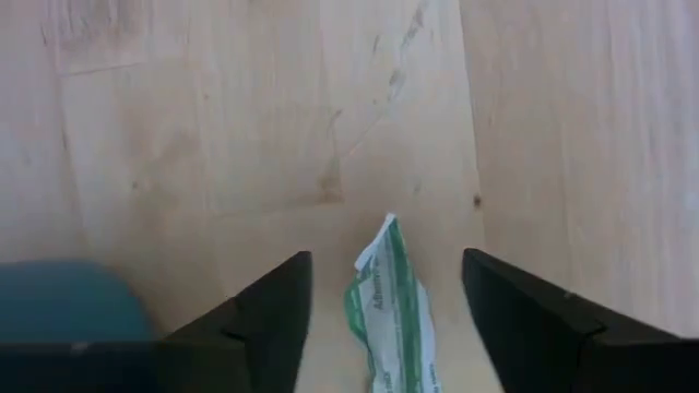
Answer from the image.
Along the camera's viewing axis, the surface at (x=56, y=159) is 0.125 m out.
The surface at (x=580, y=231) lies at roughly 0.115 m from the camera.
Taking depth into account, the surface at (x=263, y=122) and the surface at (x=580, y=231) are 0.111 m apart.
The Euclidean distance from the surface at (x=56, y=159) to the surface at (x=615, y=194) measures 0.192 m.
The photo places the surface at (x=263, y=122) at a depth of 0.119 m.
